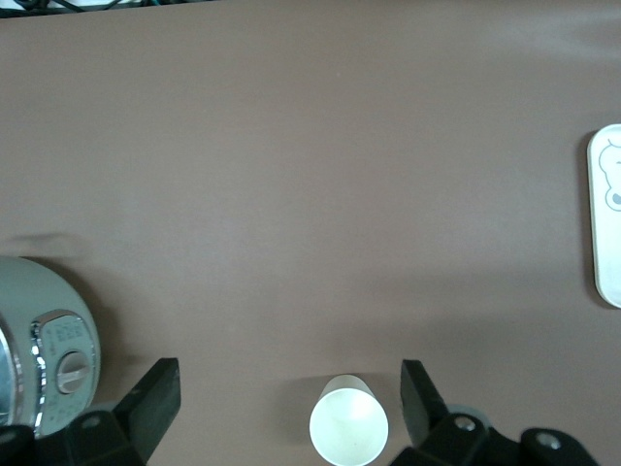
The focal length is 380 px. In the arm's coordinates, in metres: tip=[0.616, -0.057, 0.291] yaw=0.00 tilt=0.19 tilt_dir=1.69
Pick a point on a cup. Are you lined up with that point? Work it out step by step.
Cup: at (347, 427)
Spot straight below the gripper: (311, 311)
Offset right in the picture ≈ 0.037 m
Offset up in the picture ≈ -0.110 m
Picture right, in the arm's axes = (cos(yaw), sin(yaw)) = (cos(0.00), sin(0.00)) = (1.000, 0.000)
Picture up, in the arm's axes = (-sin(yaw), cos(yaw)) = (0.000, 1.000)
Move = offset right × picture right + offset up × picture up = 0.037 × (1.000, 0.000) + (-0.110) × (0.000, 1.000) = (0.037, -0.110) m
New position = tip + move = (0.616, -0.057) + (0.037, -0.110) = (0.653, -0.167) m
Distance to move = √(0.037² + (-0.110)²) = 0.116 m
Lined up (within 0.02 m)? 0.116 ≥ 0.02, so no
